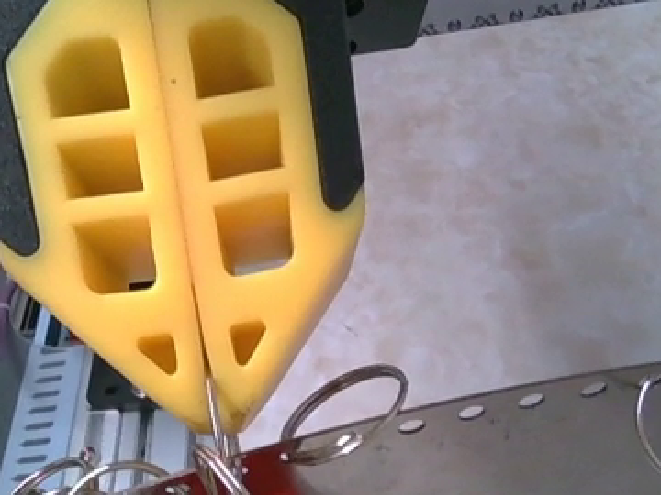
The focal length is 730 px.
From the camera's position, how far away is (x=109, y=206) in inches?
3.81

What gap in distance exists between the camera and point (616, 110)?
55.1 centimetres

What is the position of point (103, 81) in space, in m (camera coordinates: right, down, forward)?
(-0.033, -0.024, 0.102)

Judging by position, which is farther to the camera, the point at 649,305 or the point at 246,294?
the point at 649,305

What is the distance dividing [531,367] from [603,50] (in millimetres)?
317

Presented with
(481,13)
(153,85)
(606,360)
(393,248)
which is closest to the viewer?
(153,85)

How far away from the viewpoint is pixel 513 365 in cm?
41.1

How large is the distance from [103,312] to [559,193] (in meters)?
0.443

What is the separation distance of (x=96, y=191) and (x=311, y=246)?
1.32 inches

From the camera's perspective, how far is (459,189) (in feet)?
1.679

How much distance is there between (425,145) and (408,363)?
0.195 m

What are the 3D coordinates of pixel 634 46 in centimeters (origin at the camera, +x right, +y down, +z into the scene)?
(24.3, -16.2, 60.2)

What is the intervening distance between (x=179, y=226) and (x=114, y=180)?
1.4 centimetres

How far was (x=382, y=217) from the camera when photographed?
1.646 feet

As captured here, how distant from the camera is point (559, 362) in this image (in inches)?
16.09

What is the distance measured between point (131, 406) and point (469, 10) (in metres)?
0.504

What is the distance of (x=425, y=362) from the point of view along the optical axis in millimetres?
417

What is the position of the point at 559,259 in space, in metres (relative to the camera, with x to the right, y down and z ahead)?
(0.141, 0.008, 0.459)

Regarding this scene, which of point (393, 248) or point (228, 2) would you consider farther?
point (393, 248)

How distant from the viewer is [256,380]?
102mm

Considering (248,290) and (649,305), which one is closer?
(248,290)

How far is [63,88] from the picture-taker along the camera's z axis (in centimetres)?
9.9

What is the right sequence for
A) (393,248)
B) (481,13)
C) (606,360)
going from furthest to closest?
(481,13) > (393,248) > (606,360)
